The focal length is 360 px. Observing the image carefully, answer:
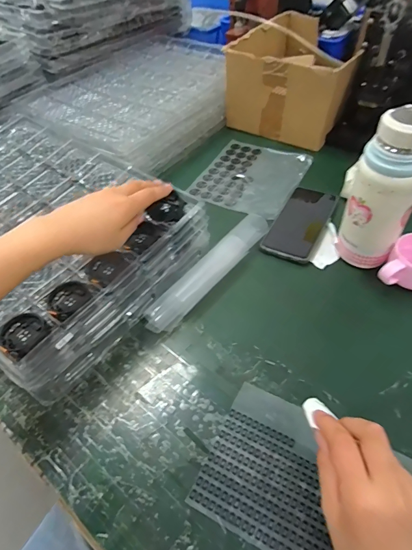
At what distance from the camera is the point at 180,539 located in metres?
0.317

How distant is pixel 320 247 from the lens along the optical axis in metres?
0.530

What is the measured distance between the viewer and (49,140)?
635 millimetres

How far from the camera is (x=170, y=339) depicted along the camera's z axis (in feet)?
1.478

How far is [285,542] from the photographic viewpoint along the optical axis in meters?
0.311

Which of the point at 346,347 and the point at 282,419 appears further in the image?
the point at 346,347

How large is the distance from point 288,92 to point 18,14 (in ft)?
1.928

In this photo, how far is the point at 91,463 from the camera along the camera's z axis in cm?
36.1

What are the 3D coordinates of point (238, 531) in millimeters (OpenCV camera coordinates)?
(28, 224, 317)

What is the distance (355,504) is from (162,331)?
27.1 cm

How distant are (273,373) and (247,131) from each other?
548 mm

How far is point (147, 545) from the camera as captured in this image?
316 mm

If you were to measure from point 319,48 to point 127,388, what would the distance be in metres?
0.844

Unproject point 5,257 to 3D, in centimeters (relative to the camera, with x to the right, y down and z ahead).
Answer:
(-17.6, -1.6, 31.8)

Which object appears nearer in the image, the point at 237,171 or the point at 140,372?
the point at 140,372

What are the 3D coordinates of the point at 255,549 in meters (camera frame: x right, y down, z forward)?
(0.042, 0.234, 0.309)

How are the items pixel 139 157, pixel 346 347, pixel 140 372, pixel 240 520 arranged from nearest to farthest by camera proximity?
pixel 240 520
pixel 140 372
pixel 346 347
pixel 139 157

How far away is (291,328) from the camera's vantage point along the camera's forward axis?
0.503 m

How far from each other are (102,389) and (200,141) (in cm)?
52.1

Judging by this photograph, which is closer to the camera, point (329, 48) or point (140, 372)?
point (140, 372)

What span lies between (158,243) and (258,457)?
26.3cm

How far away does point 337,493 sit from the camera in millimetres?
266

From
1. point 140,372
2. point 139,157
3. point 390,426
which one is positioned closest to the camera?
point 390,426
